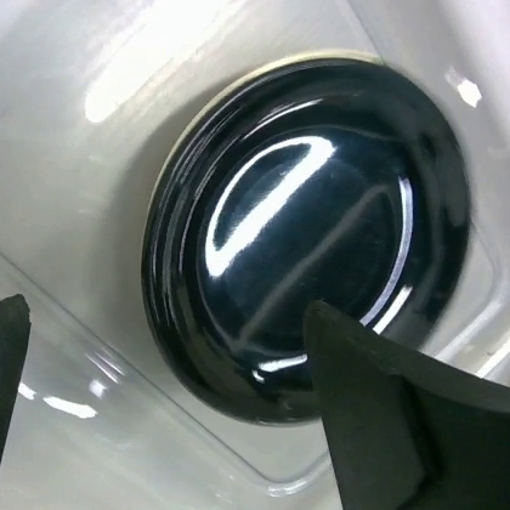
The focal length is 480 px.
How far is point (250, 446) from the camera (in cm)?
25.2
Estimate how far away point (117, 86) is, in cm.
18.2
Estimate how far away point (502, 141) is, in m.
0.239
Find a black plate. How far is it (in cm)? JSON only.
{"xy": [313, 185], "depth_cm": 20.2}
